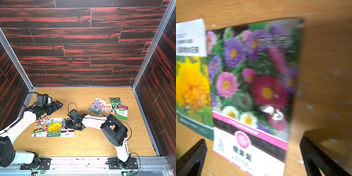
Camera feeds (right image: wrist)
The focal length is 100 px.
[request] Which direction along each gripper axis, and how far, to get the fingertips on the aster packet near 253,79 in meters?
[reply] 0.002 to the right, 0.048 up and 0.036 forward
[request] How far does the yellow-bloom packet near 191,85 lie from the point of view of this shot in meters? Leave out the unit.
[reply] 0.164
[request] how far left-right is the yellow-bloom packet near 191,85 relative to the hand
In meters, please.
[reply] 0.102 to the left
